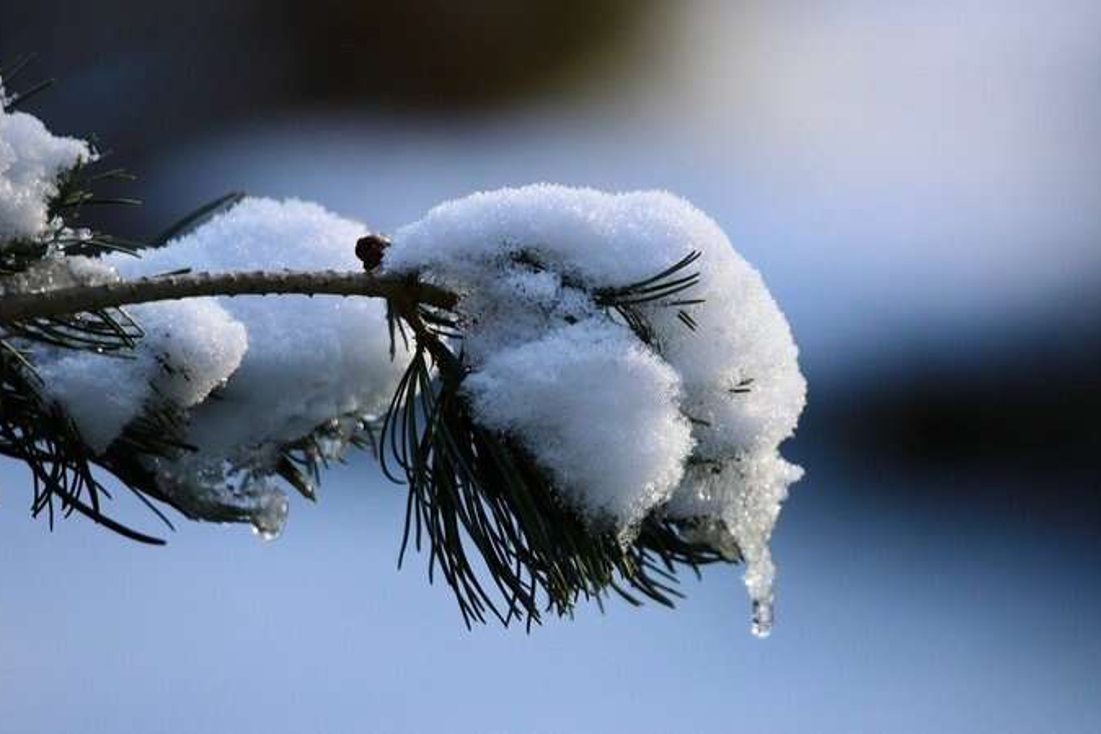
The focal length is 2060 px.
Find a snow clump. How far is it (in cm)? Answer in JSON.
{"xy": [612, 374], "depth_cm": 43.9}
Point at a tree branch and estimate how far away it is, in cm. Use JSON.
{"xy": [181, 291], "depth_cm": 42.6}
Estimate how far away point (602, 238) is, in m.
0.456
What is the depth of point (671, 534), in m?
0.460
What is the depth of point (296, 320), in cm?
50.1
